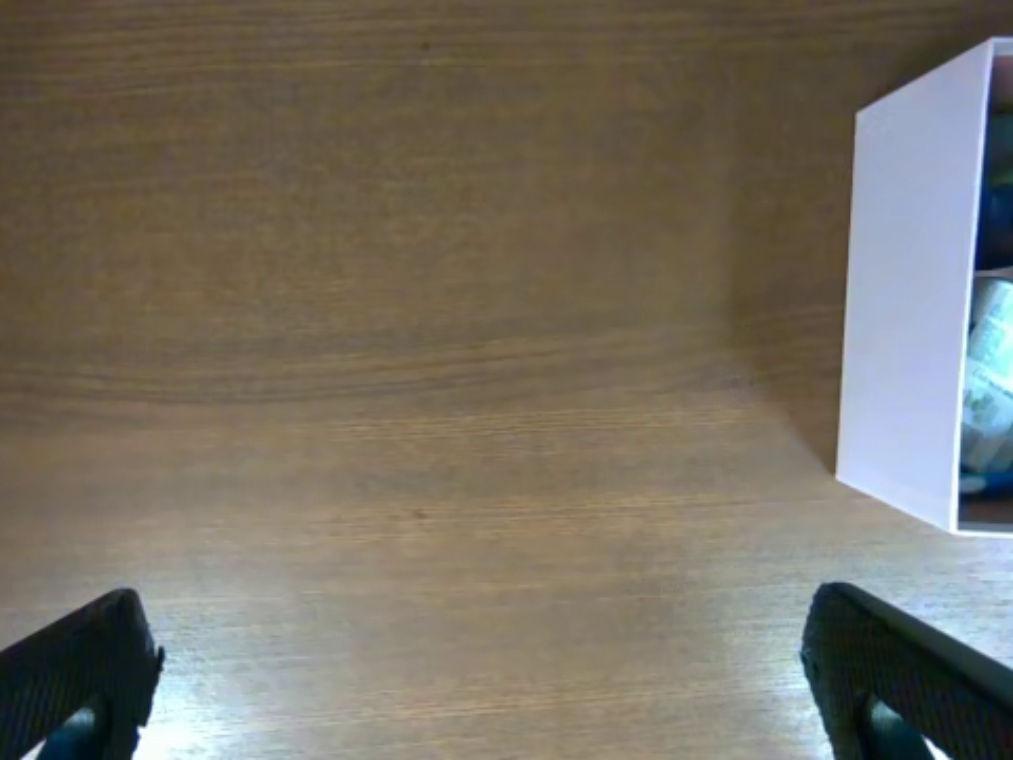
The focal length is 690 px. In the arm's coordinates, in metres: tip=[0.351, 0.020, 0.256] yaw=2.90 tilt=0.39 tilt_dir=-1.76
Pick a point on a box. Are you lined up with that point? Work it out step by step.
Box: pixel (923, 127)
Where the gripper would land: (498, 414)
Gap right in the picture ≈ 0.180 m
Gap up in the picture ≈ 0.132 m
Picture right, in the arm's axes = (cos(yaw), sin(yaw)) = (cos(2.90), sin(2.90)) = (-0.971, 0.239)
Picture up, in the arm's axes = (-sin(yaw), cos(yaw)) = (-0.239, -0.971)
Move = gap right × picture right + gap up × picture up = 0.180 × (-0.971, 0.239) + 0.132 × (-0.239, -0.971) = (-0.206, -0.085) m
Target = tip + move = (0.351, 0.020) + (-0.206, -0.085) = (0.145, -0.065) m
Length of the move = √((-0.206)² + (-0.085)²) = 0.223 m
Lined up (within 0.02 m)? 0.223 ≥ 0.02, so no
